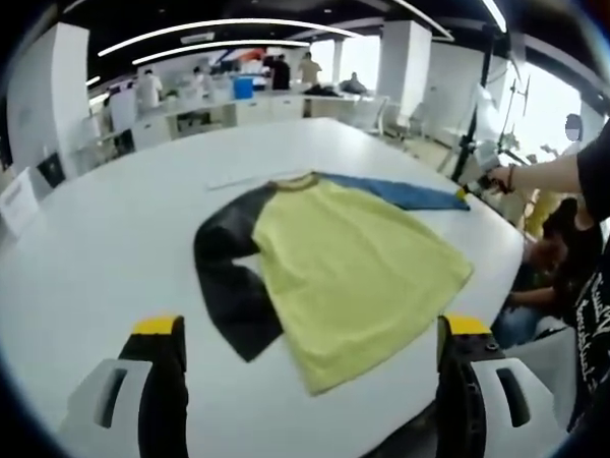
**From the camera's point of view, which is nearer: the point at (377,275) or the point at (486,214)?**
point at (377,275)

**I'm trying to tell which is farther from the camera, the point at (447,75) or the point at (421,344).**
point at (447,75)

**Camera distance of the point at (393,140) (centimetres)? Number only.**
311.9

